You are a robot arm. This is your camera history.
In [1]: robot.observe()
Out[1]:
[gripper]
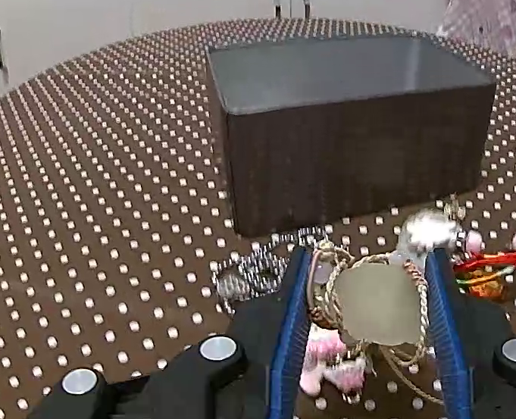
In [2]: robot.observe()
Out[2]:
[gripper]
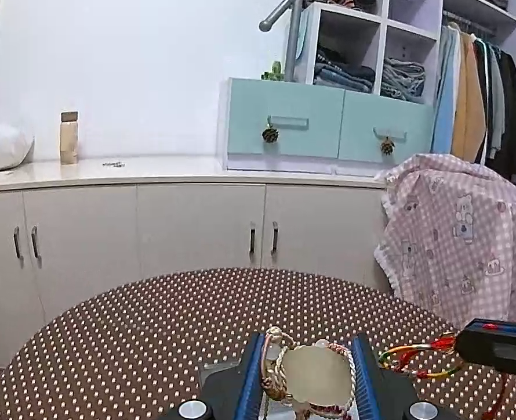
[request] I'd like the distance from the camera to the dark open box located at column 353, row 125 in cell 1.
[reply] approximately 8.0 in
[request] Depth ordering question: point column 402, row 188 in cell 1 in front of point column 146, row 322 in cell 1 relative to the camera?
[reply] no
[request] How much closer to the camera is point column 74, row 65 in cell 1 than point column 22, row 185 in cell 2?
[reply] 18.2 in
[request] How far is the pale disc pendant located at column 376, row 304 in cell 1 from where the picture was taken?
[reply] approximately 4.4 in
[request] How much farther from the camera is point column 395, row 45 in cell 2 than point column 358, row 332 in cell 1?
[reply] 45.2 in
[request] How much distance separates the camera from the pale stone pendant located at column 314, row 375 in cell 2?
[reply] approximately 4.0 in
